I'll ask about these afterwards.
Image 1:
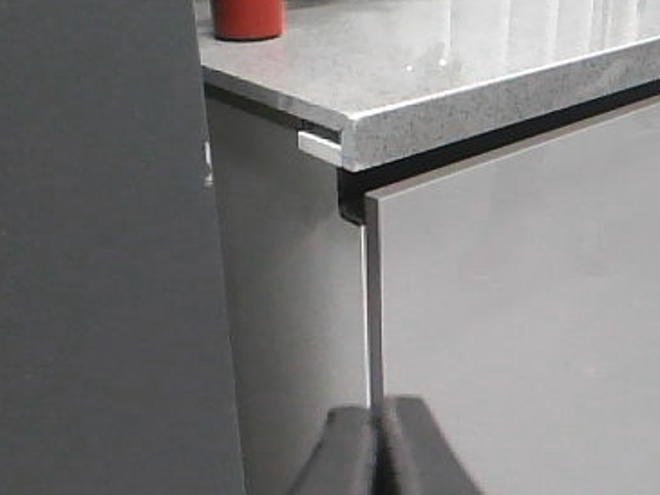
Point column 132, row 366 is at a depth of 560 mm.
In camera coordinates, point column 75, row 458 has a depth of 552 mm.
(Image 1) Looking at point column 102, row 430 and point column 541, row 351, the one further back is point column 541, row 351.
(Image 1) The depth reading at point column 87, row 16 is 477 mm.
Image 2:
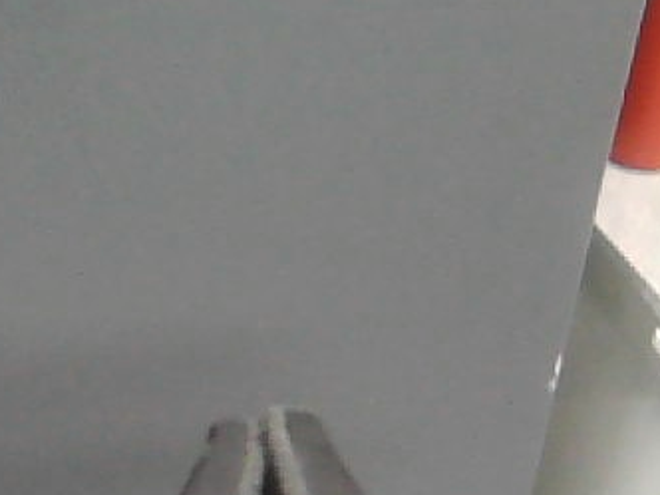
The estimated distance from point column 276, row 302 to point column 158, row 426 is 108 mm.
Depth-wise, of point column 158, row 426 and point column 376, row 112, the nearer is point column 376, row 112.
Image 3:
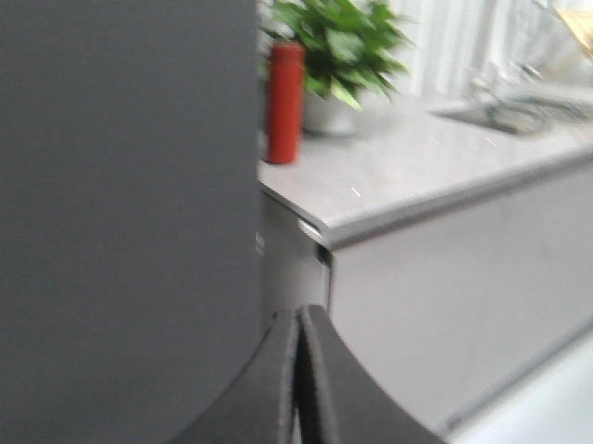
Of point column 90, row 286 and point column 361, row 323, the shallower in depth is point column 90, row 286.
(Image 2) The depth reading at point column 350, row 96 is 490 mm.
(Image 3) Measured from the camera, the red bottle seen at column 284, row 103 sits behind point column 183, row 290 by 381 mm.
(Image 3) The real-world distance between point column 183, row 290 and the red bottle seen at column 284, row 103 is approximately 501 mm.
